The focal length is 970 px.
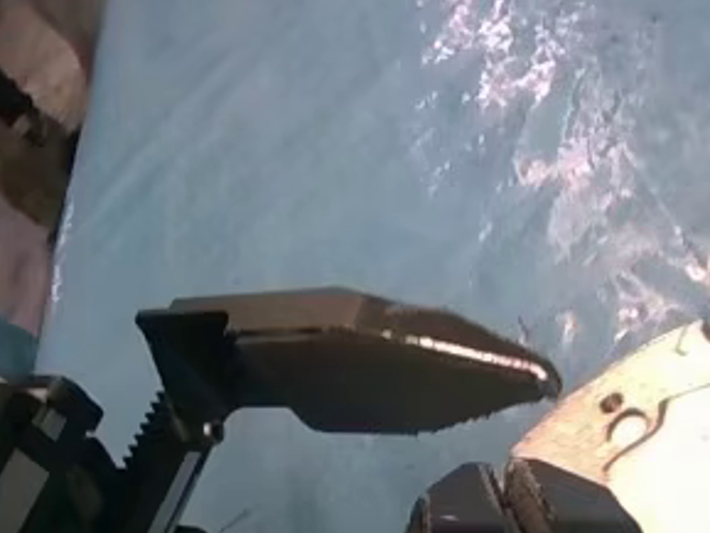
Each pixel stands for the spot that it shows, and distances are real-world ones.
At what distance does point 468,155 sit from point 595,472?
0.15 meters

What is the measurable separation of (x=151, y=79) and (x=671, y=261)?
0.30 m

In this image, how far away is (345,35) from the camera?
0.34 m

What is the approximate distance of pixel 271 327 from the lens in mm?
152

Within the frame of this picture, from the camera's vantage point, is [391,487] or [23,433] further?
[391,487]

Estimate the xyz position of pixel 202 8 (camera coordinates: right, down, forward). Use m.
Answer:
(-0.068, -0.116, 0.460)

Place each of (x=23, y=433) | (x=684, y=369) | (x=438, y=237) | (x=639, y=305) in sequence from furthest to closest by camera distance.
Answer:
(x=438, y=237) → (x=639, y=305) → (x=23, y=433) → (x=684, y=369)

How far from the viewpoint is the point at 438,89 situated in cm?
28.5

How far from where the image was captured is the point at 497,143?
250 millimetres

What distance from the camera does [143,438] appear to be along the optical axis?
0.590 ft

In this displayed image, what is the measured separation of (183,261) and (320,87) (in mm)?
74

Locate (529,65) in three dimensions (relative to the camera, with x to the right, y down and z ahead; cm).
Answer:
(4.6, -5.3, 26.4)

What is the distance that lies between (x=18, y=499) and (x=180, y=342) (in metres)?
0.04

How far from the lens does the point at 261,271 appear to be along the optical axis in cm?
28.2

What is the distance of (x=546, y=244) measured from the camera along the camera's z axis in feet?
0.71

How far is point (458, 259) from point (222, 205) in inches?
4.57

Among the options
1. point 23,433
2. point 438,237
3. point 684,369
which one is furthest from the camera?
point 438,237

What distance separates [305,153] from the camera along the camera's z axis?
1.015 ft

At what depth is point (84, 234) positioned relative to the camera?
38.2 cm

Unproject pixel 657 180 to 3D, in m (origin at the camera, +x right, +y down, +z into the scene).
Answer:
(0.064, -0.018, 0.208)

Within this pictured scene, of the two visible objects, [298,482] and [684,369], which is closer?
[684,369]

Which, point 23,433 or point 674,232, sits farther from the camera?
point 674,232

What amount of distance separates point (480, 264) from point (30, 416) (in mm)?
111
